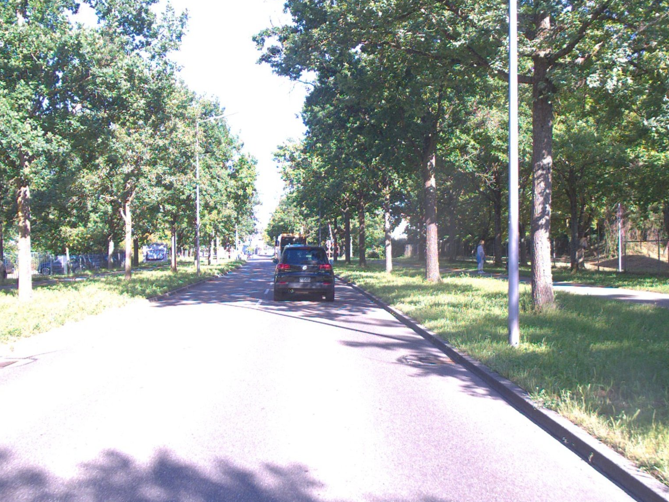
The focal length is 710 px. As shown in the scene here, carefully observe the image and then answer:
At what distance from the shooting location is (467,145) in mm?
24671

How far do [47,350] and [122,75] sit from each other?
7694mm

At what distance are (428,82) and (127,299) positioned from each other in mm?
11064

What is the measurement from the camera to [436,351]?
437 inches

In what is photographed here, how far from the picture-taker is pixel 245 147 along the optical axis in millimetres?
54282

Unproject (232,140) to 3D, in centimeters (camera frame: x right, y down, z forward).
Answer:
(-775, -797, 5340)

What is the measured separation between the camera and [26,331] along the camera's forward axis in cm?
1309

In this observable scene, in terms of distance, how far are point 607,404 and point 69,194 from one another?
31.1m

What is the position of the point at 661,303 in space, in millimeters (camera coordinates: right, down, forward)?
(7628, 1166, 16488)

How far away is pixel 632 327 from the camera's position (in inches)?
466

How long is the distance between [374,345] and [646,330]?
437cm

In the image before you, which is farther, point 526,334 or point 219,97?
point 219,97

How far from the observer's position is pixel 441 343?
11707 mm

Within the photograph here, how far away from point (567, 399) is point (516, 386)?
43.4 inches

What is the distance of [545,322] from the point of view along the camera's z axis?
41.0ft

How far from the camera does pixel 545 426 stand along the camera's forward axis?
631cm

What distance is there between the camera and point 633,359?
8834 mm

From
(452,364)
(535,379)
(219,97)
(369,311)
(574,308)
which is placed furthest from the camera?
(219,97)

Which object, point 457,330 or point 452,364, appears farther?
point 457,330

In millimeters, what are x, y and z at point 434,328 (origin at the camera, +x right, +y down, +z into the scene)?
(1834, 1344, 12968)

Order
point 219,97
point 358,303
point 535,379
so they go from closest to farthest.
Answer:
point 535,379 < point 358,303 < point 219,97

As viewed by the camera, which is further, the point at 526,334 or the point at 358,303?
the point at 358,303

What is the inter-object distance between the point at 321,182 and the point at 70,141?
1297 inches
